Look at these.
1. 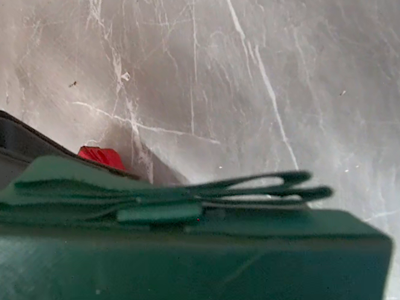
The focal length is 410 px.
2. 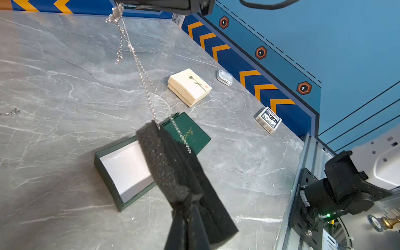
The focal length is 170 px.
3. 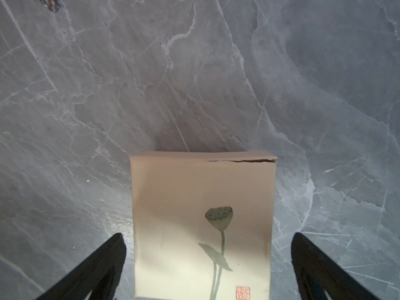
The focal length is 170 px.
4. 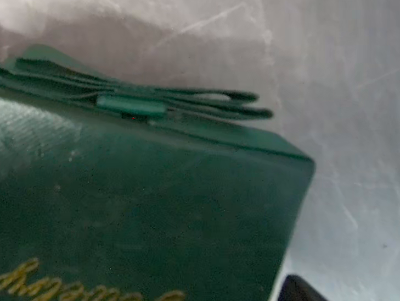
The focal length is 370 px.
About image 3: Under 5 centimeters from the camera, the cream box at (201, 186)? No
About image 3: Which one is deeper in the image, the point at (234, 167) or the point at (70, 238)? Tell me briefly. That would be the point at (70, 238).
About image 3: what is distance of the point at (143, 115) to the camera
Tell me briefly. Somewhere near 13.4 centimeters.
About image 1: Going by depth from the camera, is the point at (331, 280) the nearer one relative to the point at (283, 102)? Yes
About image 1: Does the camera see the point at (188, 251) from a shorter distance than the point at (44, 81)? Yes
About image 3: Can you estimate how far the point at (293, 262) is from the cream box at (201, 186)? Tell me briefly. 6.6 centimeters
